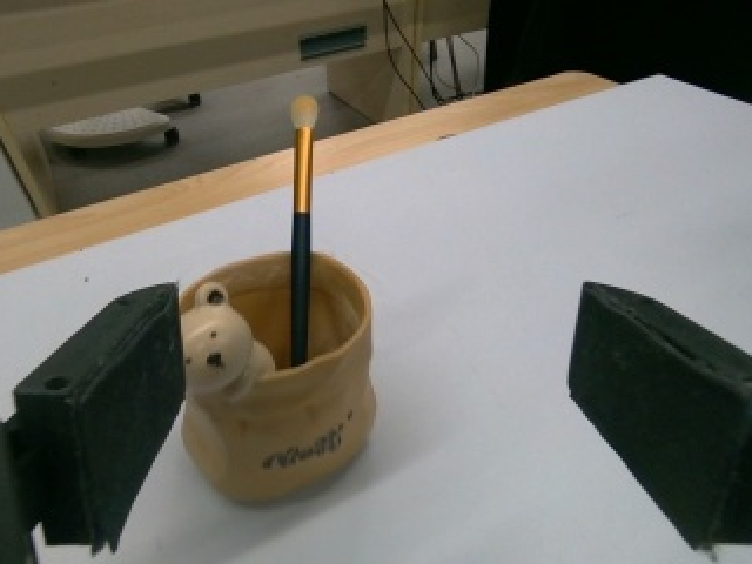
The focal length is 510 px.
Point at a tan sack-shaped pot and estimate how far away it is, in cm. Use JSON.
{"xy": [271, 440], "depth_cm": 18.5}
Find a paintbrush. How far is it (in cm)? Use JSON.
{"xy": [297, 269], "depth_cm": 20.2}
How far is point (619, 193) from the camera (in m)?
0.377
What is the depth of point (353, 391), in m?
0.193
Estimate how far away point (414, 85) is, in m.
1.683
